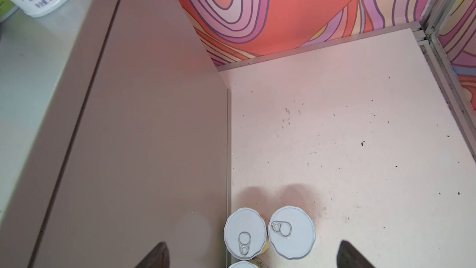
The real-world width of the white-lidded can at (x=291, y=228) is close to 2.9 in.
